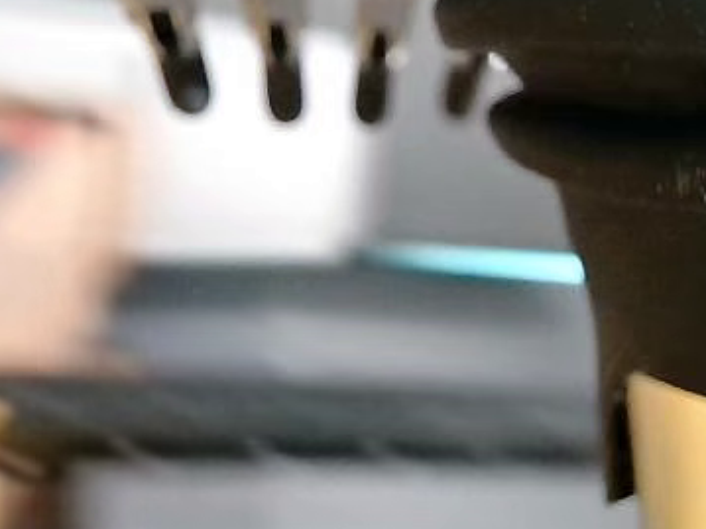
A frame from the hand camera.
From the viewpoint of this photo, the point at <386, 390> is 11.1 in away.
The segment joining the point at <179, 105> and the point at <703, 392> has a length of 5.6 in.
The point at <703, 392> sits 2.8 in from the camera.
